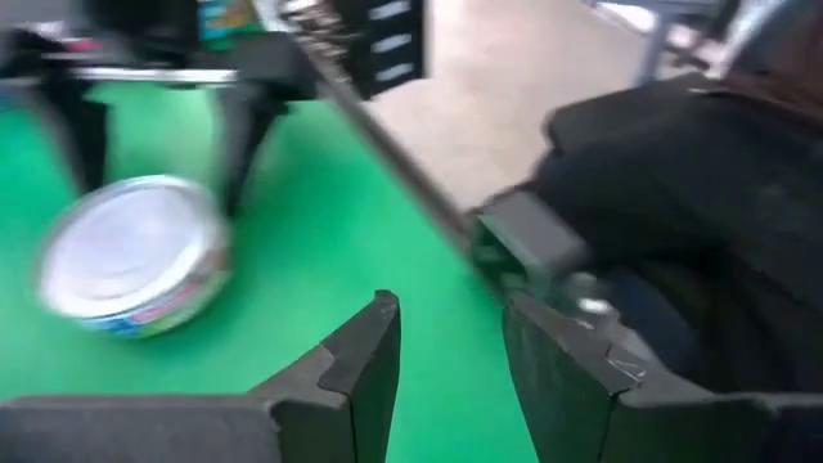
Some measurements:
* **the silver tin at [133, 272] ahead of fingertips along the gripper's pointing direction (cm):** 8
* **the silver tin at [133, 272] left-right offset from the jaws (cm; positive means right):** -14
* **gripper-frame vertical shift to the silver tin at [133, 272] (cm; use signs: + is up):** -3
